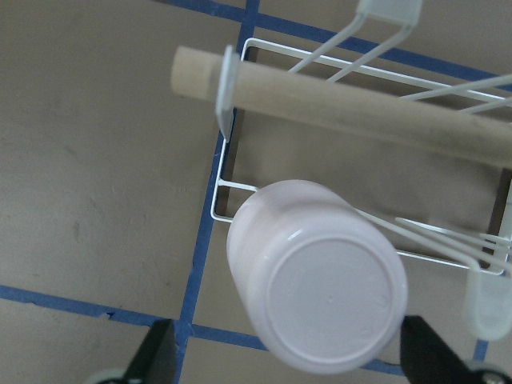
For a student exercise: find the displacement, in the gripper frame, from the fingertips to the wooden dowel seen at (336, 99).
right 11 mm; up 89 mm; back 46 mm
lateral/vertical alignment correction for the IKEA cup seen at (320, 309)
right 10 mm; up 21 mm
